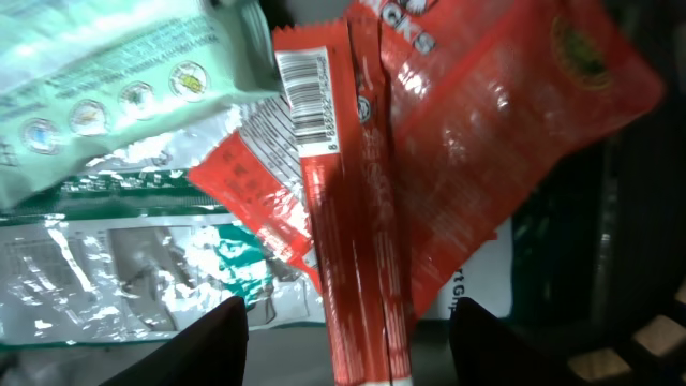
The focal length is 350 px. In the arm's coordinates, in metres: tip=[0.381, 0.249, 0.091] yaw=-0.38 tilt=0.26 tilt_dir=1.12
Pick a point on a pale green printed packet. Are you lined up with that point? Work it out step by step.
Pale green printed packet: pixel (191, 68)
Where the gripper would land: (341, 280)
Gap right in the picture ≈ -0.050 m
Gap up in the picture ≈ 0.069 m
Picture right, in the arm's axes = (cos(yaw), sin(yaw)) = (cos(-0.38), sin(-0.38)) = (0.929, -0.371)
Picture up, in the arm's axes = (-sin(yaw), cos(yaw)) = (0.371, 0.929)
Move = gap right × picture right + gap up × picture up = -0.050 × (0.929, -0.371) + 0.069 × (0.371, 0.929) = (-0.021, 0.083) m
Target = tip + move = (0.381, 0.249) + (-0.021, 0.083) = (0.360, 0.332) m
Distance to move = √((-0.021)² + 0.083²) = 0.086 m
Lined up (within 0.02 m)? 0.086 ≥ 0.02, so no
